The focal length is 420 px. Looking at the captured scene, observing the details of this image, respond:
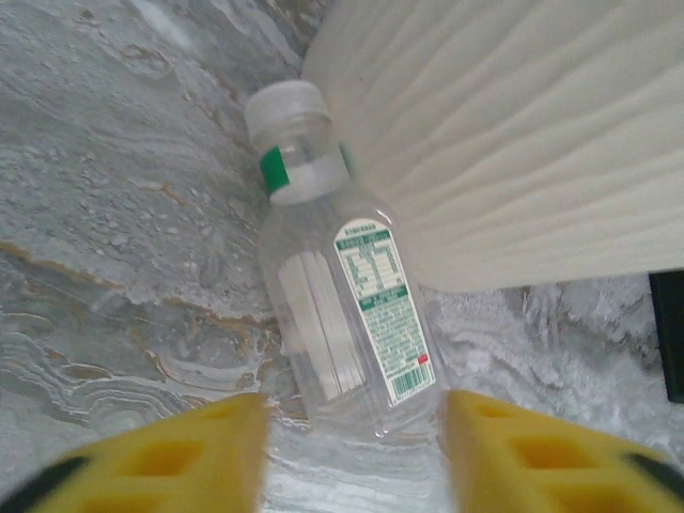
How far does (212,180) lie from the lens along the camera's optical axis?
8.27 inches

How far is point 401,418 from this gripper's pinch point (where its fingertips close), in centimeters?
8.8

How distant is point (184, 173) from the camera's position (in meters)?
0.203

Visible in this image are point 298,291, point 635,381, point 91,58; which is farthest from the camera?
point 635,381

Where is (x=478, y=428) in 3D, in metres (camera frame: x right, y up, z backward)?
(0.022, -0.029, -0.071)

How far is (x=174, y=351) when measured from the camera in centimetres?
18.3

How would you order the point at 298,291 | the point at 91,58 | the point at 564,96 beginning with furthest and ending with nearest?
the point at 91,58
the point at 298,291
the point at 564,96

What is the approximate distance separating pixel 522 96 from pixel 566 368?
0.265 m

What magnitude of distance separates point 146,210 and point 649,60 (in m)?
0.191

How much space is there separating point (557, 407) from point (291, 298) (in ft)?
0.825

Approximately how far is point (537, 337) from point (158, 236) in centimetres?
27.4

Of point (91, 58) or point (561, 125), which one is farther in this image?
point (91, 58)

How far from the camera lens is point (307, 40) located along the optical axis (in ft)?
0.866

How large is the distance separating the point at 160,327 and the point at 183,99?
11.4 cm

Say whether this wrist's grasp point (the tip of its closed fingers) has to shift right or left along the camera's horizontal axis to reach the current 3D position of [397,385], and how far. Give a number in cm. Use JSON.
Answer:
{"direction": "right", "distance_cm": 1.9}

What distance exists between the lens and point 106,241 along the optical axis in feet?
0.586

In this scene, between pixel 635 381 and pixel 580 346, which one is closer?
pixel 580 346

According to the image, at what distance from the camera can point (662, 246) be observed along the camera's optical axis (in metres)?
0.154

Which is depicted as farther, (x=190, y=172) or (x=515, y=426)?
(x=190, y=172)

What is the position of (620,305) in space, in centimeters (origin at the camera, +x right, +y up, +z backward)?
(26.2, -4.6, -39.8)

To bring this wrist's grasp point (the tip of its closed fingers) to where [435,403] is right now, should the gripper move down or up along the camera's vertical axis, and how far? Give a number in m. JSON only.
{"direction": "down", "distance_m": 0.029}

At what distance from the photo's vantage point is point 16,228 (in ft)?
0.534

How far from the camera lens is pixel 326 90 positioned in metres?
0.217

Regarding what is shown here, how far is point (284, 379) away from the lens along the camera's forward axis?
0.207m

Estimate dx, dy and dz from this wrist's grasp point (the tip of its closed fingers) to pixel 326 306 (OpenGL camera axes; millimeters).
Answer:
(-10, 16, -74)

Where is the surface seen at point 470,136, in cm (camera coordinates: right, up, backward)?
(4.8, 4.7, -16.1)

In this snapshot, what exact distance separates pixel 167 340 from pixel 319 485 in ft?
0.334
